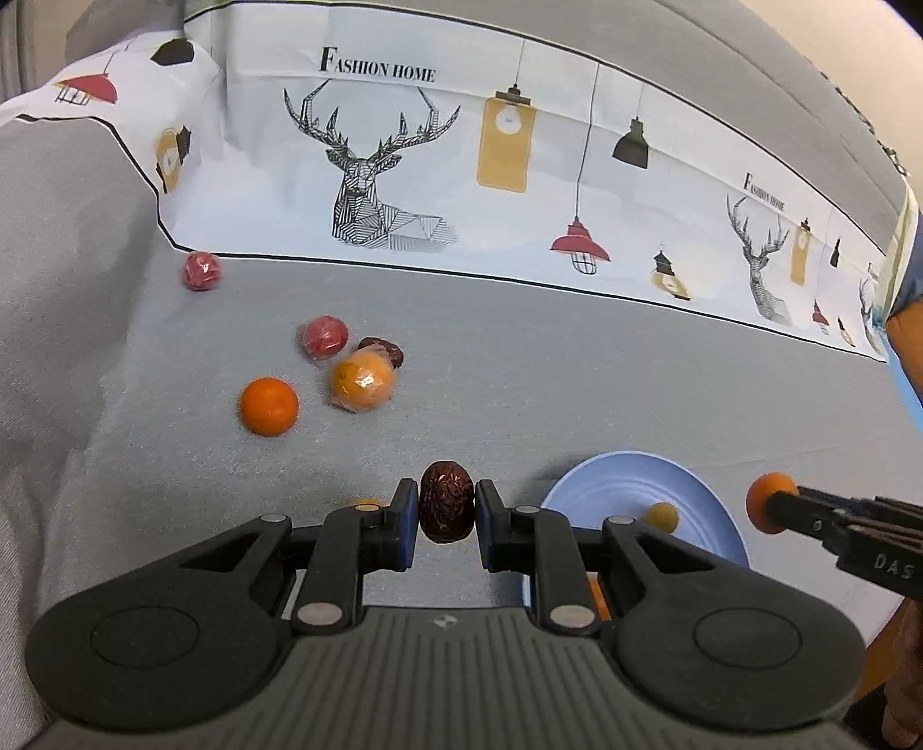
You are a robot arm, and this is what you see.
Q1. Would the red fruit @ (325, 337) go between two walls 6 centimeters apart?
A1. Yes

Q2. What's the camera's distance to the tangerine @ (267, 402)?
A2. The camera sees the tangerine @ (267, 402) at a depth of 24.6 centimeters.

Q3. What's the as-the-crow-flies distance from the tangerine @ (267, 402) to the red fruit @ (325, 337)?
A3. The distance separating the tangerine @ (267, 402) and the red fruit @ (325, 337) is roughly 6.7 centimeters.

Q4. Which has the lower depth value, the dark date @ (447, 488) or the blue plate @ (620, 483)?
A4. Of the dark date @ (447, 488) and the blue plate @ (620, 483), nearest the camera position is the dark date.

